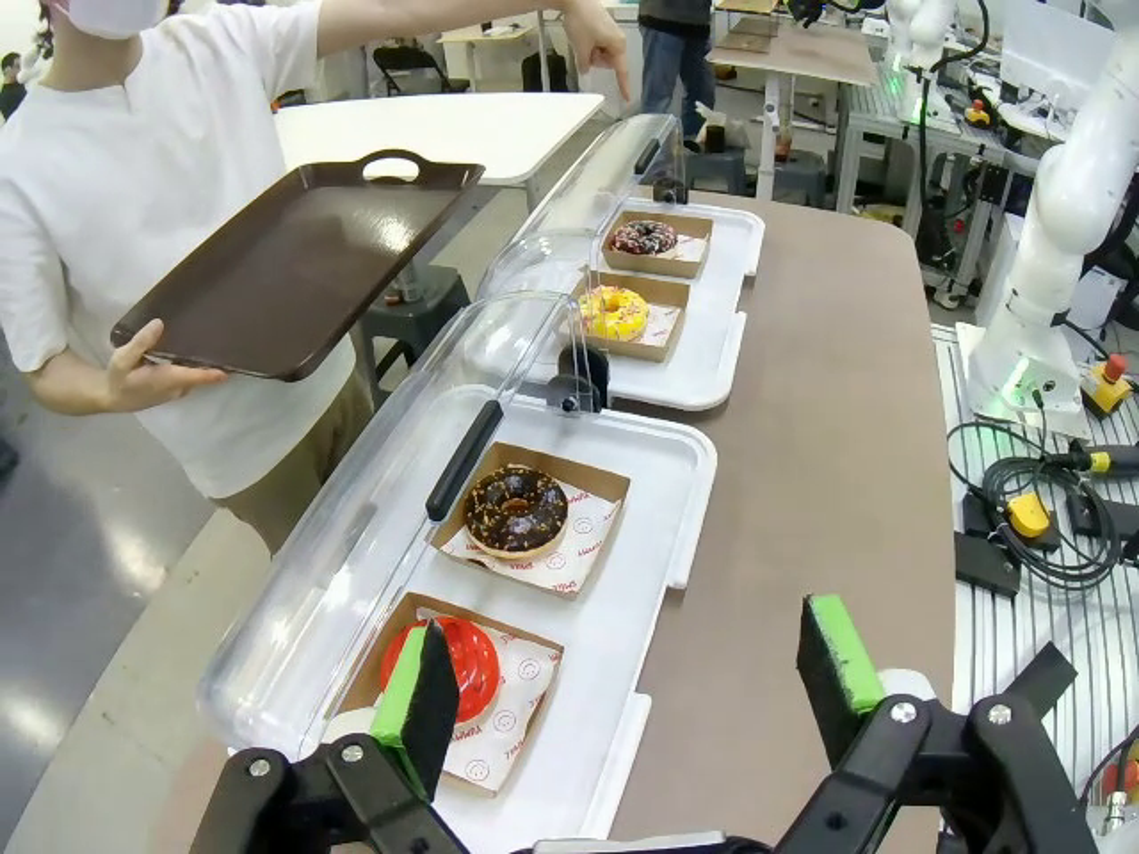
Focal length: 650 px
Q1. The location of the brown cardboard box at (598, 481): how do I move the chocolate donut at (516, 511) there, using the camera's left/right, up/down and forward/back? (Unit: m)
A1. Right: 0.073 m; up: 0.024 m; forward: 0.032 m

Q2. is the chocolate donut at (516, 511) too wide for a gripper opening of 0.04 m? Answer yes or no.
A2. Yes

